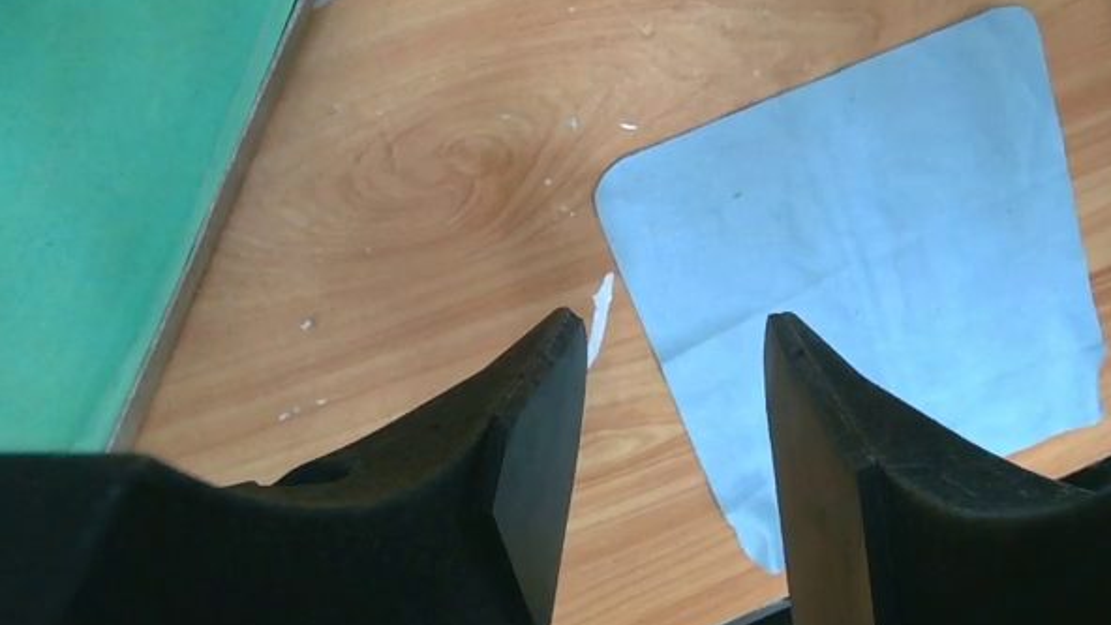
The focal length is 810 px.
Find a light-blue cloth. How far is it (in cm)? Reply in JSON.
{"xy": [862, 207], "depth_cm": 23.0}
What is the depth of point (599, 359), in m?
0.224
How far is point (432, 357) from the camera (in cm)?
21.3
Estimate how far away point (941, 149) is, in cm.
23.1
